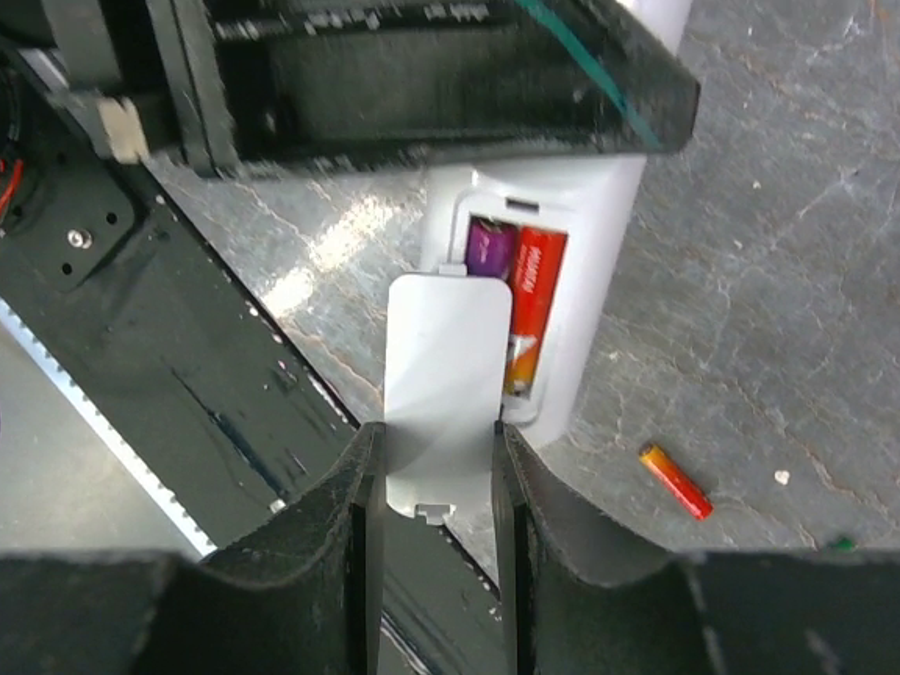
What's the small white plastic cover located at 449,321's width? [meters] 0.026
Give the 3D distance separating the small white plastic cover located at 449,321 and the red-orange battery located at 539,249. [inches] 1.0
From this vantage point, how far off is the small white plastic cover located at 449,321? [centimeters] 13.7
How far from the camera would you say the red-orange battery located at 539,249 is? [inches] 5.1
